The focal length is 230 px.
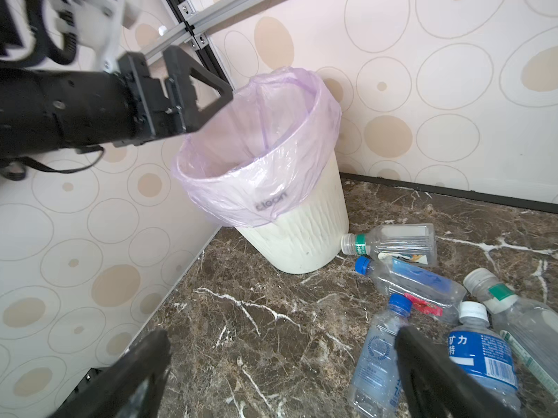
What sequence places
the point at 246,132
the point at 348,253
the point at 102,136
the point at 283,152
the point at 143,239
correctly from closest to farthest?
the point at 102,136 → the point at 283,152 → the point at 348,253 → the point at 246,132 → the point at 143,239

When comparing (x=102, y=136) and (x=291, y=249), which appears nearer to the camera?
(x=102, y=136)

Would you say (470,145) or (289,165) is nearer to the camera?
(289,165)

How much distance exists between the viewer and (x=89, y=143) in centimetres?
19.8

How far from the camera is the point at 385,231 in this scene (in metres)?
0.429

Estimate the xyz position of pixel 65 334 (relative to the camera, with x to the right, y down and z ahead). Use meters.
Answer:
(-0.483, 0.266, 0.540)

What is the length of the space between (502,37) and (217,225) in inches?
29.52

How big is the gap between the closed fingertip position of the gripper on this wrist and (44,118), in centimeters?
21.5

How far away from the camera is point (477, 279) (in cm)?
34.1

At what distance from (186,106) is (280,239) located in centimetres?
25.4

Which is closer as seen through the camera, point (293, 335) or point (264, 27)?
point (293, 335)

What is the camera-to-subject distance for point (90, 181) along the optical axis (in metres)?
0.515

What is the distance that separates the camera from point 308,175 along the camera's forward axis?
31.5 cm

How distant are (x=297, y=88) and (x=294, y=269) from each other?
0.335 m

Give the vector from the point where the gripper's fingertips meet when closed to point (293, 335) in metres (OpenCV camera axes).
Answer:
(0.026, 0.173, 0.344)

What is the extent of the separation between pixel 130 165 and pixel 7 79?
444 millimetres

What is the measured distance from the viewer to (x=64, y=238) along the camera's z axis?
0.504m

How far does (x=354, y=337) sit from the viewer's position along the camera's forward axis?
397mm

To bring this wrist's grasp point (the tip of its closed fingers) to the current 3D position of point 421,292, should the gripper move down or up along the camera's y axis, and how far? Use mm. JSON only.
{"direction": "down", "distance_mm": 68}

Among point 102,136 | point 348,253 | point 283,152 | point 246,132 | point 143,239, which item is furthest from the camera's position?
point 143,239

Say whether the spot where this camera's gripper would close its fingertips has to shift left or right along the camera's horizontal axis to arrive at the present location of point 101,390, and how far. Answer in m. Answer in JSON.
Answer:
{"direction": "left", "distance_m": 0.049}

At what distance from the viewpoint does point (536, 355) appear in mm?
263

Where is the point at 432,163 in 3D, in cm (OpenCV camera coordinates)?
(33.4, -9.3, 50.1)

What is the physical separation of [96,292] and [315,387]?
0.536 metres

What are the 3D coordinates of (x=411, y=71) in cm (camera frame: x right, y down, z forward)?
(22.9, -22.4, 39.9)

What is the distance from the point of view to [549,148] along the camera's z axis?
0.366 m

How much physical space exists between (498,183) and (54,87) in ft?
2.153
